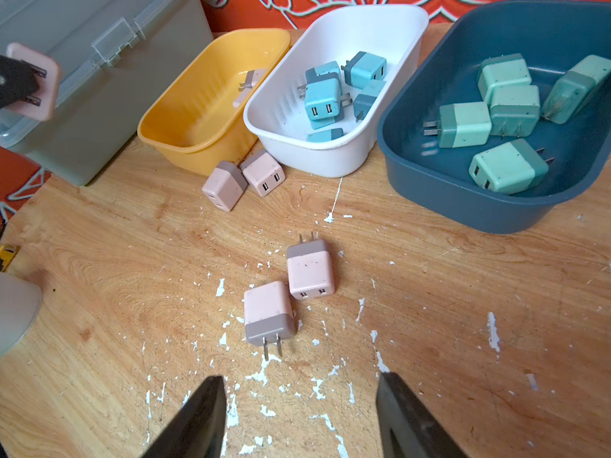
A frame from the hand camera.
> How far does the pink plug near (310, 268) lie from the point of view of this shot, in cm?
~25.3 cm.
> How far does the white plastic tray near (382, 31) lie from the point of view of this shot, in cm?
~39.7 cm.
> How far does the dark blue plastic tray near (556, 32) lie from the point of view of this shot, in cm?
~28.5 cm.
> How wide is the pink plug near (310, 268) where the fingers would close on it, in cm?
~4.2 cm.
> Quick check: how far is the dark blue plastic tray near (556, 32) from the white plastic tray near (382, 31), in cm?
~20.4 cm.
